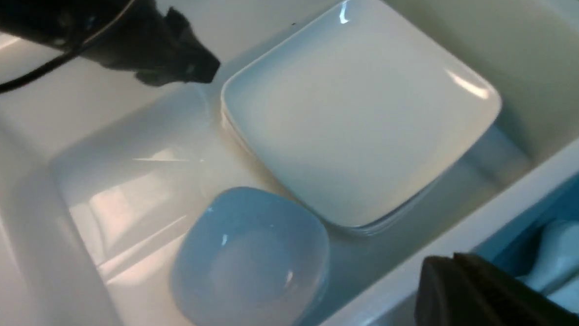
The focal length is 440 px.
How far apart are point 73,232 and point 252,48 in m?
0.30

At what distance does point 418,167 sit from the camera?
0.45m

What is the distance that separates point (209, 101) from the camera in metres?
0.55

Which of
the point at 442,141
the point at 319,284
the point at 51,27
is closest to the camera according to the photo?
the point at 51,27

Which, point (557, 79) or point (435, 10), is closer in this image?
point (557, 79)

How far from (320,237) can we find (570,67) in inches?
10.62

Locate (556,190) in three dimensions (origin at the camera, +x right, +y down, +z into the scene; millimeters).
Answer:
(201, 21, 336)

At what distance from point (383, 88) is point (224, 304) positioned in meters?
0.29

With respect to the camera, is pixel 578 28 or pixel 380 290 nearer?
pixel 380 290

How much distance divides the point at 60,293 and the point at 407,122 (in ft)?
1.20

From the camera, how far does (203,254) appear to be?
15.81 inches

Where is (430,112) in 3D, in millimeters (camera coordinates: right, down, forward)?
(150, -54, 476)

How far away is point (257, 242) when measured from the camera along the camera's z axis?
0.41 m

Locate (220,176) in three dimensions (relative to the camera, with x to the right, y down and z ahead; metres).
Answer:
(-0.078, 0.015, 0.501)

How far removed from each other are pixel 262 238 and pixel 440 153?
0.20m

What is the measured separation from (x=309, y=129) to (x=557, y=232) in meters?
0.26

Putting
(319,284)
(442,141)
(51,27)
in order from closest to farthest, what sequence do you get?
1. (51,27)
2. (319,284)
3. (442,141)

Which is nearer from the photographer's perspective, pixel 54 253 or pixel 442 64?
pixel 54 253

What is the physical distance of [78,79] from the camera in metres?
0.47

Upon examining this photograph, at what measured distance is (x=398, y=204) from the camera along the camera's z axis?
43.1 cm

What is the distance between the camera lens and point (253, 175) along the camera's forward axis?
0.50 metres

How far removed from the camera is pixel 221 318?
0.37 meters

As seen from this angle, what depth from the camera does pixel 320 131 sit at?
1.602 ft
